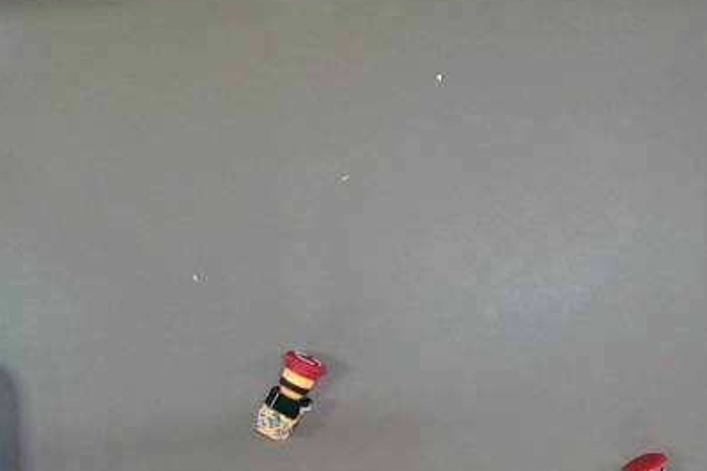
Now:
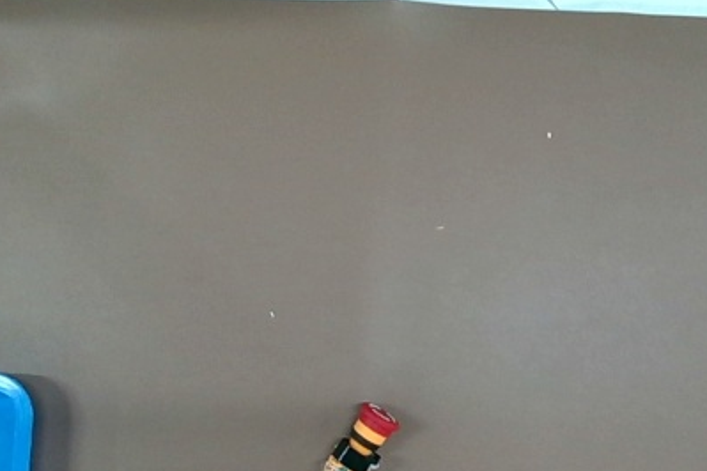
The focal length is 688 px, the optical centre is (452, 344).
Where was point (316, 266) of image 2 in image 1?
[231, 227]
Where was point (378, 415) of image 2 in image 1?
[304, 361]
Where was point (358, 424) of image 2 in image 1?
[286, 371]
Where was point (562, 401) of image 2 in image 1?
[478, 329]
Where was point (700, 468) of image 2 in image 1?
[615, 379]
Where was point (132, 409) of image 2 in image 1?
[73, 382]
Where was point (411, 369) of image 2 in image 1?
[332, 315]
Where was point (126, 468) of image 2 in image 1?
[75, 438]
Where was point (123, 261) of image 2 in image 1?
[46, 242]
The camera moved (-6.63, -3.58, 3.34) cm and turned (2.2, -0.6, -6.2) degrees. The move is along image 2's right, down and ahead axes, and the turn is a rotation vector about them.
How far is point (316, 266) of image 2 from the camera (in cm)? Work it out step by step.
Same point in image 1: (231, 227)
Lens distortion: small
Without the rotation = (231, 227) rotated by (-2.2, 0.6, 6.2) degrees = (253, 232)
Disparity in x = 253 - 316 = -63 px
Pixels from centre = 253 - 452 = -199 px
Depth = (focal length * move right - pixels from centre * move ahead) / disparity = (688 * (-6.63) - (-199) * 3.34) / (-63) = (-4561.44 - (-664.66)) / (-63) = -3896.78 / (-63) = 61.9 cm
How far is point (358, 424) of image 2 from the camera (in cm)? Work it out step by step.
Same point in image 1: (286, 371)
Lens distortion: small
Without the rotation = (286, 371) rotated by (-2.2, 0.6, 6.2) degrees = (290, 380)
Disparity in x = 290 - 358 = -68 px
Pixels from centre = 290 - 452 = -162 px
Depth = (focal length * move right - pixels from centre * move ahead) / disparity = (688 * (-6.63) - (-162) * 3.34) / (-68) = (-4561.44 - (-541.08)) / (-68) = -4020.36 / (-68) = 59.1 cm
